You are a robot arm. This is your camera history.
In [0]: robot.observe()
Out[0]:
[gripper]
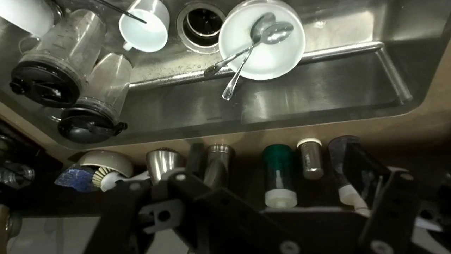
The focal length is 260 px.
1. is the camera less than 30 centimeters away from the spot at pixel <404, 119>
No.
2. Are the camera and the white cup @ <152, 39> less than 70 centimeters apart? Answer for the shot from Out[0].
Yes.
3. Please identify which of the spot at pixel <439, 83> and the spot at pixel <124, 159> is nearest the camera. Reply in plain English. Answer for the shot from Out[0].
Between the spot at pixel <439, 83> and the spot at pixel <124, 159>, the lens is nearest to the spot at pixel <439, 83>.
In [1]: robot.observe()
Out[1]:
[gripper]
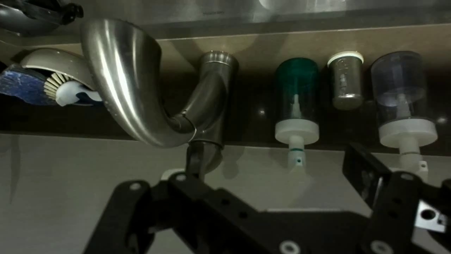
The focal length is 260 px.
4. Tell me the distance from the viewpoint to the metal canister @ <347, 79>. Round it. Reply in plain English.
The metal canister @ <347, 79> appears at a camera distance of 34 centimeters.
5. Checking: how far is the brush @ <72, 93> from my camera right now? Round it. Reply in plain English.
The picture puts the brush @ <72, 93> at a depth of 45 centimeters.
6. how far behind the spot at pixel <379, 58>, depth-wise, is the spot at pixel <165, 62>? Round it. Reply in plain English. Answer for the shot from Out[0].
The spot at pixel <165, 62> is more remote from the camera than the spot at pixel <379, 58> by 9 centimeters.
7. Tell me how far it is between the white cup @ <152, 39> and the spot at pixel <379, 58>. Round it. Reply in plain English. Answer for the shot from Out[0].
The real-world distance between the white cup @ <152, 39> and the spot at pixel <379, 58> is approximately 44 centimeters.
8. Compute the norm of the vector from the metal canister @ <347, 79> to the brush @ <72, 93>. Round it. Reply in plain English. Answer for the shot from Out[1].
The distance from the metal canister @ <347, 79> to the brush @ <72, 93> is 44 centimeters.
